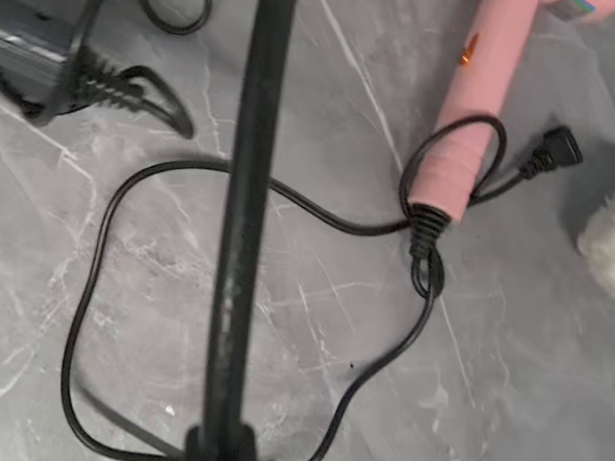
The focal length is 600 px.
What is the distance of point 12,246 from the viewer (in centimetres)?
30.7

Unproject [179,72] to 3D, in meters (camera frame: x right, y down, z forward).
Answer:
(-0.079, -0.090, 0.350)

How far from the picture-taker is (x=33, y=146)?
1.026ft

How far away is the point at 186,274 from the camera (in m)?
0.347

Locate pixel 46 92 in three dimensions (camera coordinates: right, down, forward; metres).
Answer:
(-0.108, -0.054, 0.231)

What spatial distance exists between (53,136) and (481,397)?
312 mm

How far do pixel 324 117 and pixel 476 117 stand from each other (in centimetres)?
9.0

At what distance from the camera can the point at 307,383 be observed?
0.376m

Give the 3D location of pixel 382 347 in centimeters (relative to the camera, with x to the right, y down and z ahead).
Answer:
(4.3, 6.7, 39.9)

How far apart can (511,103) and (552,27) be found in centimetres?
6.9

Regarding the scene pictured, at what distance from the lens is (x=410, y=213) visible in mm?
399

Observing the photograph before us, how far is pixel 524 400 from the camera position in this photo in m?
0.441

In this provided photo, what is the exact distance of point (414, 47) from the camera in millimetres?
422

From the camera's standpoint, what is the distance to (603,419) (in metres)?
0.466

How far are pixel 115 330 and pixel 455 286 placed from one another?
224 millimetres

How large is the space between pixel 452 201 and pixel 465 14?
0.141 m

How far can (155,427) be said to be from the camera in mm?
336
